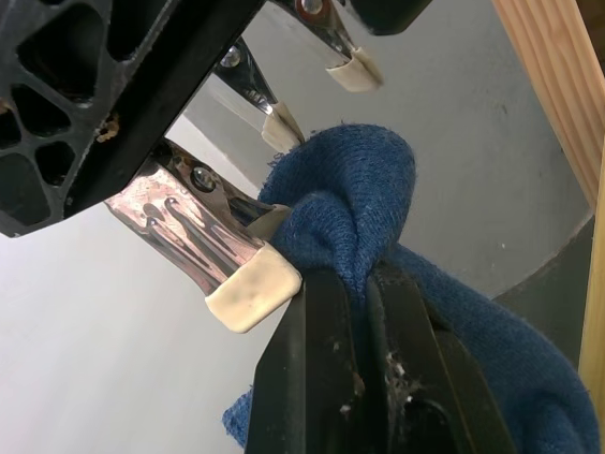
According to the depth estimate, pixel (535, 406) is 96 millimetres from the camera.
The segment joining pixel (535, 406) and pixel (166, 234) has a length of 92 millimetres.
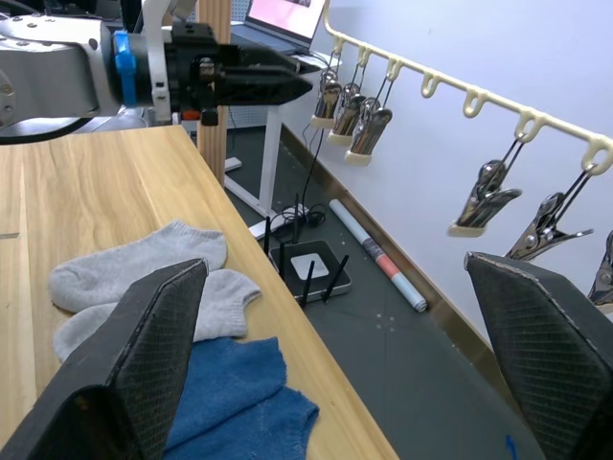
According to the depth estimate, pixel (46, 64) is 221 millimetres from the camera.
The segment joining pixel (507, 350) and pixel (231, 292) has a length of 327 millimetres.
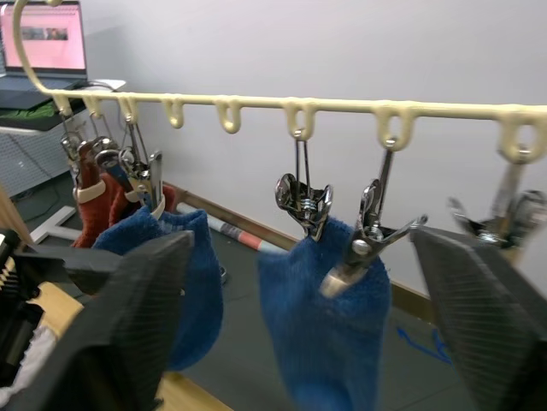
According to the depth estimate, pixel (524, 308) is 64 millimetres from the camera.
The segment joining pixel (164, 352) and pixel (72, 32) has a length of 1201 millimetres.
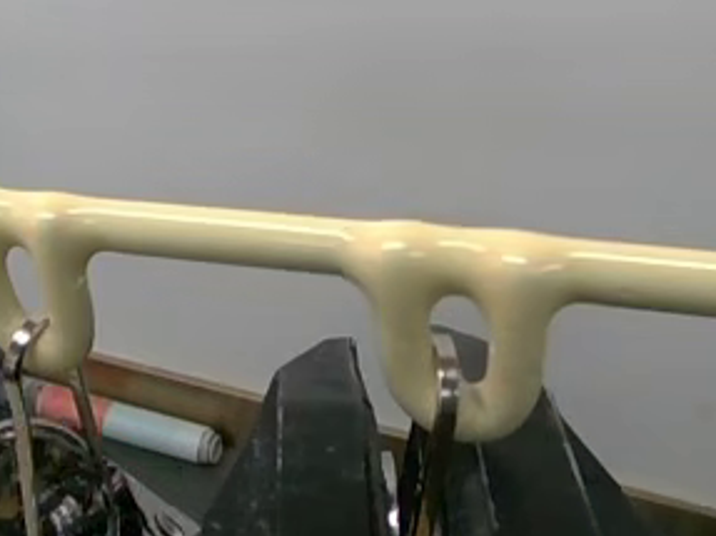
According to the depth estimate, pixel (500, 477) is 74 millimetres from the camera.
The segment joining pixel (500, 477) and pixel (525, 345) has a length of 10 millimetres.
